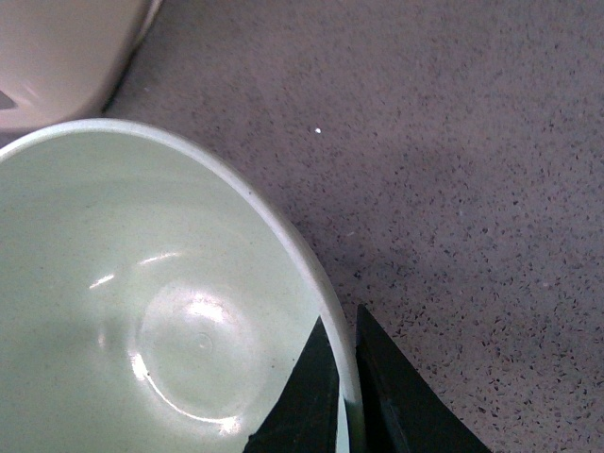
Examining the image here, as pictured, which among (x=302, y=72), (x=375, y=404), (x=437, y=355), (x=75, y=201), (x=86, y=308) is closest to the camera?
(x=375, y=404)

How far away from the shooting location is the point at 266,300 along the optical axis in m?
0.134

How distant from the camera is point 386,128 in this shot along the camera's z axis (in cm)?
23.7

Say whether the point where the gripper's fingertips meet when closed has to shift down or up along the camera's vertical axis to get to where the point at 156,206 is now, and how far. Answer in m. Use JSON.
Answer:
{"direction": "up", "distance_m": 0.031}

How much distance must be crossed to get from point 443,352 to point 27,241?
18.3 cm

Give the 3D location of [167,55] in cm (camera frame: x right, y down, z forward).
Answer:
(-10.5, -13.7, 29.1)

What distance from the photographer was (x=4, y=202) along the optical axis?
0.366 ft

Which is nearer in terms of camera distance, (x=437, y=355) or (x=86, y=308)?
(x=86, y=308)

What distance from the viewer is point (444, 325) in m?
0.190

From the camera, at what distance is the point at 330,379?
0.071m

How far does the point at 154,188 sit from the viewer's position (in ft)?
0.403

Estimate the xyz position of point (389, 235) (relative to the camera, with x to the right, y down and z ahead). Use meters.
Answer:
(0.049, 0.002, 0.211)

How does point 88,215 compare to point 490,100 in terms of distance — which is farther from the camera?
point 490,100

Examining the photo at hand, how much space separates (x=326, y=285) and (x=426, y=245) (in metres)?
0.142

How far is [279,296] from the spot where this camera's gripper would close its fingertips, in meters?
0.033

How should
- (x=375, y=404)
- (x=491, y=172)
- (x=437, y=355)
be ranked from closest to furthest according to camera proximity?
(x=375, y=404), (x=437, y=355), (x=491, y=172)

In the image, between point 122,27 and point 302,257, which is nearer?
point 302,257

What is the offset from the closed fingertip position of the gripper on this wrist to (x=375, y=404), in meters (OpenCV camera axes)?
(0.006, 0.010, -0.030)

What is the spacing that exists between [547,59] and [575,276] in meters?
0.140

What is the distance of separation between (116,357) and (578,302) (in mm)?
215

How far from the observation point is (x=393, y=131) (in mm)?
235

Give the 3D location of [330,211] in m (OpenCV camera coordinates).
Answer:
(0.017, -0.011, 0.222)

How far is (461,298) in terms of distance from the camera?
7.59 inches

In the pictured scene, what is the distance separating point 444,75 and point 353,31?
0.075 meters

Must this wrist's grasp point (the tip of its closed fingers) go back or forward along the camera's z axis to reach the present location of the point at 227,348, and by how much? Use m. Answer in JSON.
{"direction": "forward", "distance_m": 0.043}

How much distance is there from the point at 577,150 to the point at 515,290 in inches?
3.60

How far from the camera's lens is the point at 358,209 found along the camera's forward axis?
0.722ft
